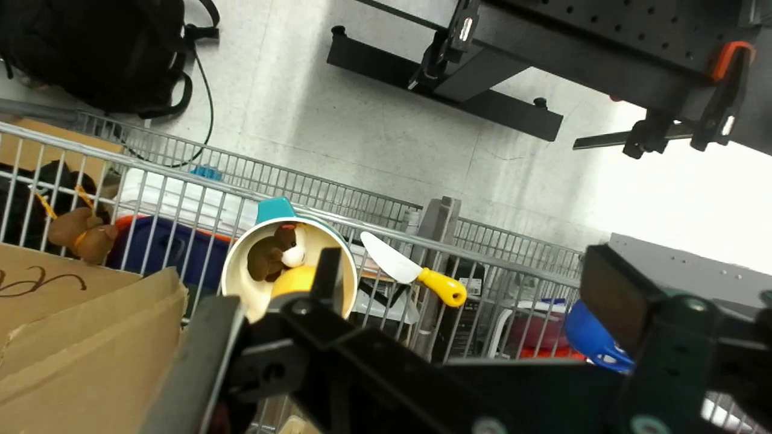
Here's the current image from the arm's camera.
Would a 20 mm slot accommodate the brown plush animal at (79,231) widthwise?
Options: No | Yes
No
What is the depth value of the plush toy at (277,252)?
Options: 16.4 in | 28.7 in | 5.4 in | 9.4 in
16.4 in
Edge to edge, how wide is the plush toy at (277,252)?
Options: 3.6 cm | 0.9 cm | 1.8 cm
3.6 cm
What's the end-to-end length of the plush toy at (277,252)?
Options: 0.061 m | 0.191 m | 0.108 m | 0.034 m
0.061 m
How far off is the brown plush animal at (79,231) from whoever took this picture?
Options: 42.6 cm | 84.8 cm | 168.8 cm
42.6 cm
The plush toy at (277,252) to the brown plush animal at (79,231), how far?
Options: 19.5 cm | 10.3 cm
19.5 cm
